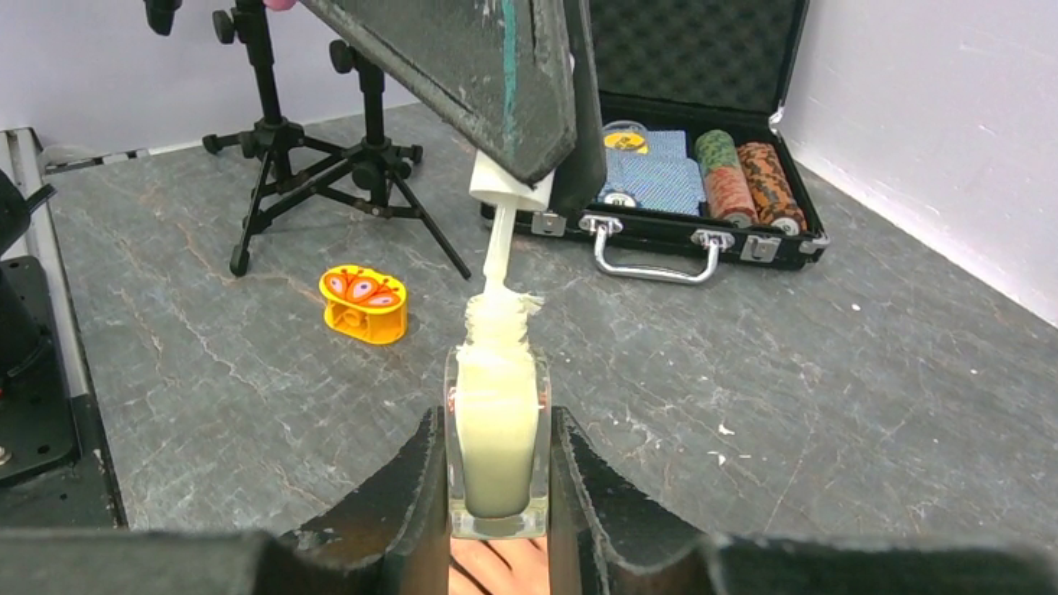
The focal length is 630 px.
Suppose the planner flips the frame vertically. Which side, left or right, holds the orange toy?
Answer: left
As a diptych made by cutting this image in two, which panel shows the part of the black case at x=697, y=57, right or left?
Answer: right
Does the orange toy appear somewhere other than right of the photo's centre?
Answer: yes
